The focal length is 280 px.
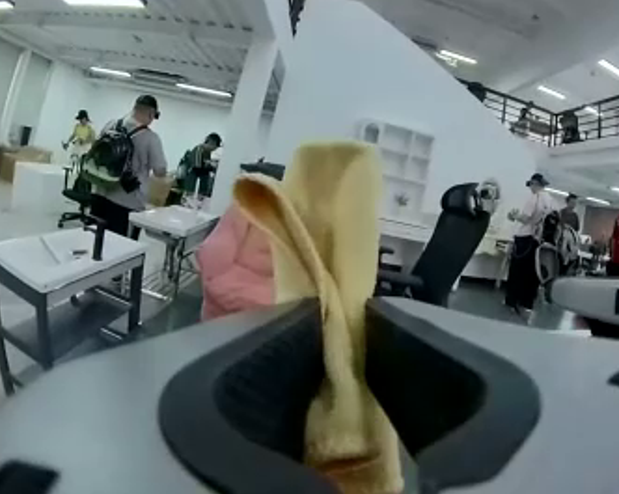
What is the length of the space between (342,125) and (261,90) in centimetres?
119.8

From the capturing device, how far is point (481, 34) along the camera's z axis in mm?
5116

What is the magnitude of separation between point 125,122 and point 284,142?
1905 mm

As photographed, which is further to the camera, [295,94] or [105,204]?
[295,94]

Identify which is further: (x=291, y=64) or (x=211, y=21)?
(x=291, y=64)

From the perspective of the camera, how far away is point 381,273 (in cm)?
108.3

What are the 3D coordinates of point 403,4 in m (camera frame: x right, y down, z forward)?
(2.298, -5.946, 4.954)

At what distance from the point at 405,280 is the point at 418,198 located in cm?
267.1

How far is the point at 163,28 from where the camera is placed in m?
2.642

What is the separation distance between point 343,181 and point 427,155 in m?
3.691

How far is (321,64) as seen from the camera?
3133mm

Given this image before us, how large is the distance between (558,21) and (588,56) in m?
1.146

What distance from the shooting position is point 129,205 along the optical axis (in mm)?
2004

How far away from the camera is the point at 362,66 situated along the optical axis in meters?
3.115

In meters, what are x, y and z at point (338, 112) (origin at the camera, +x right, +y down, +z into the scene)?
(0.350, -1.692, 3.244)

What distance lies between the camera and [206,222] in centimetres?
223.4

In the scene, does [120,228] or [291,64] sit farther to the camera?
[291,64]

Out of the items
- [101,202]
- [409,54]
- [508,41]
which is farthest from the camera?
[508,41]

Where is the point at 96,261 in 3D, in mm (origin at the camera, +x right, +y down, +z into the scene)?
(-911, 113, 1103)

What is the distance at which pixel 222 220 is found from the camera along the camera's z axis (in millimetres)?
1644

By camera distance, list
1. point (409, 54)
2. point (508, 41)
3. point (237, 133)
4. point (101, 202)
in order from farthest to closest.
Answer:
1. point (508, 41)
2. point (409, 54)
3. point (237, 133)
4. point (101, 202)

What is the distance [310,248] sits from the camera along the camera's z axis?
0.113 metres

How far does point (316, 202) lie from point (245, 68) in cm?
293.1
